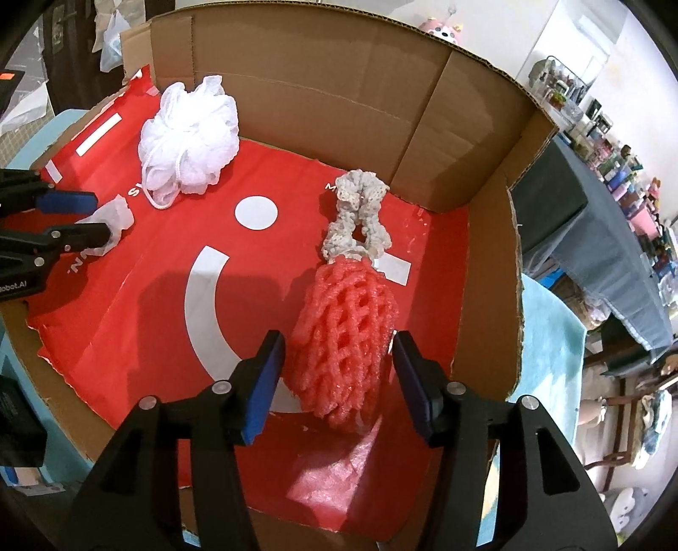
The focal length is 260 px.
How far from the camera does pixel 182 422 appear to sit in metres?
0.061

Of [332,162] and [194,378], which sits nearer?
[194,378]

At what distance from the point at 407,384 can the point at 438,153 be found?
16.1cm

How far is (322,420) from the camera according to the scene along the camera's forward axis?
0.415 feet

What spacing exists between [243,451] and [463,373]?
123 millimetres

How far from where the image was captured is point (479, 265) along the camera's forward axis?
0.147m

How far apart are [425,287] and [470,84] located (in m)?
0.145

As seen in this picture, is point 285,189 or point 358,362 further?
point 285,189

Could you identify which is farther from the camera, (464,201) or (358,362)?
(464,201)

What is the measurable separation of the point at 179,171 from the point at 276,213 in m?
0.079

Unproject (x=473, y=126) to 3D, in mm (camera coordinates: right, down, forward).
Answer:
(94, -99, 142)

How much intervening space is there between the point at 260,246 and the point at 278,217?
0.093ft

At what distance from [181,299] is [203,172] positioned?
0.279 feet

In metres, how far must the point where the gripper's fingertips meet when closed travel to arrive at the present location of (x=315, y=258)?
0.066

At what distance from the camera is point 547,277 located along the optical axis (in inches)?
32.62

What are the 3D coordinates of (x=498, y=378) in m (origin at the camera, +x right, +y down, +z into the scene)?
(0.068, 0.046, 0.088)

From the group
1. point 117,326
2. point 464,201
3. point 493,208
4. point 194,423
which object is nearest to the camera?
point 194,423

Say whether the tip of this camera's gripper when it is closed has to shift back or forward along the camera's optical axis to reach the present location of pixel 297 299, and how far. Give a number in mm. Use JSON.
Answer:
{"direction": "forward", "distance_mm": 30}

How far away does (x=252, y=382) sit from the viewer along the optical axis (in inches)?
3.08

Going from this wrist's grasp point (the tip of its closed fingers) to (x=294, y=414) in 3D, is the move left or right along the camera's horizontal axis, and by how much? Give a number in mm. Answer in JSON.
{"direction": "left", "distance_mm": 24}

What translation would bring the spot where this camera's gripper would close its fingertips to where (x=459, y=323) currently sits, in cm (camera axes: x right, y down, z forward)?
(7.2, -0.5, 1.3)

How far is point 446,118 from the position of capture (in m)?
0.147

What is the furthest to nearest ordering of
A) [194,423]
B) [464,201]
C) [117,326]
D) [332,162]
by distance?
[332,162]
[464,201]
[117,326]
[194,423]

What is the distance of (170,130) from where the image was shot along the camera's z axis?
13.1cm

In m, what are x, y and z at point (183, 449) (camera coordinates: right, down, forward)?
(-0.083, 0.097, 0.099)

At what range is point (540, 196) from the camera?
517mm

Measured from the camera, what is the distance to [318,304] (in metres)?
0.112
